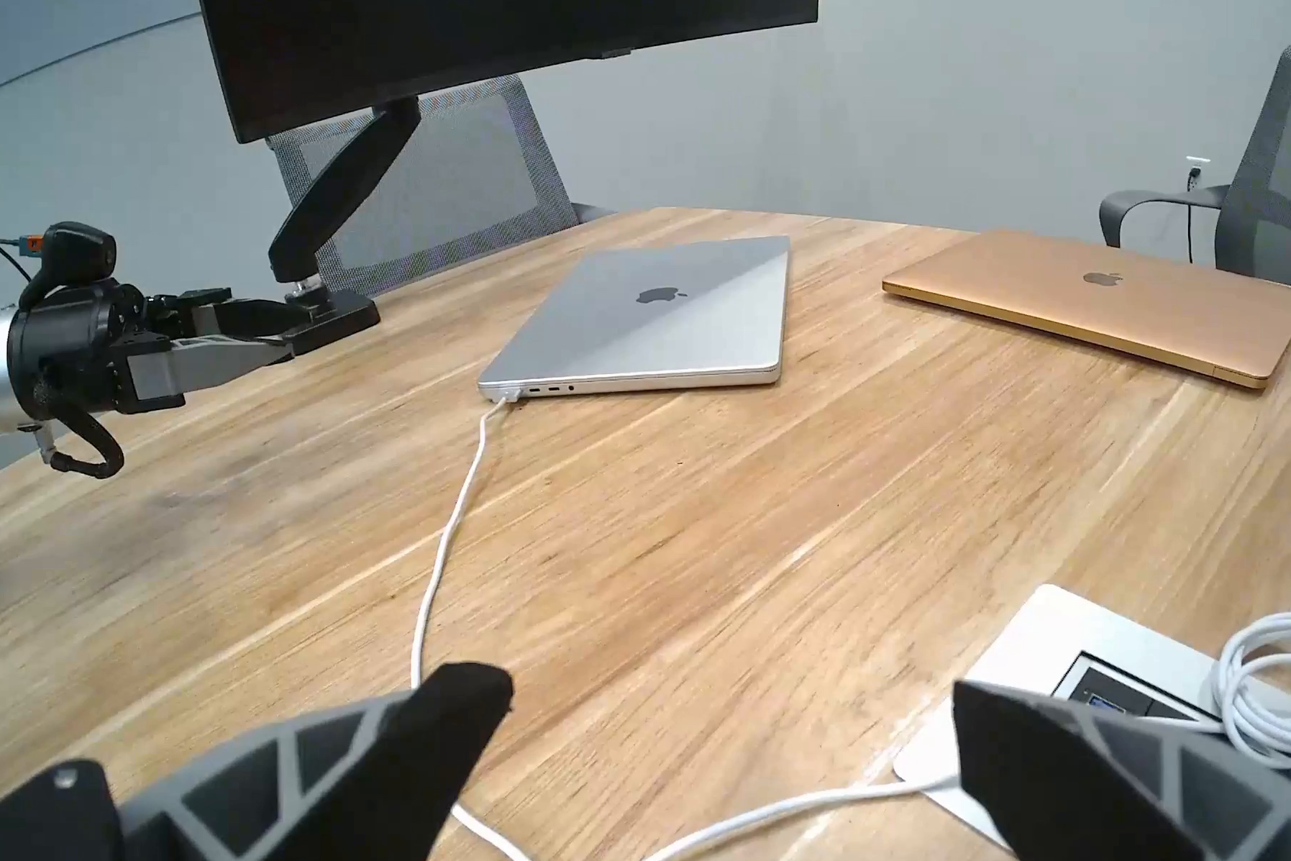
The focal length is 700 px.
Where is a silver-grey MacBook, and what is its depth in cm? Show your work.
Location: (685, 316)
Edges: (523, 324), (783, 308)
Apparent span = √((783 − 523)² + (324 − 308)²) = 260 px
True span ≈ 21.9 cm
Distance = focal length × true span ÷ apparent span = 700 × 21.9 ÷ 260 = 59.0 cm
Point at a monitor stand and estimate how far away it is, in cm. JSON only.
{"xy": [347, 182], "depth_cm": 63.8}
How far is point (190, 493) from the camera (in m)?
0.456
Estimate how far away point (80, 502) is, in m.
0.471
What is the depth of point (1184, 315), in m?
0.479
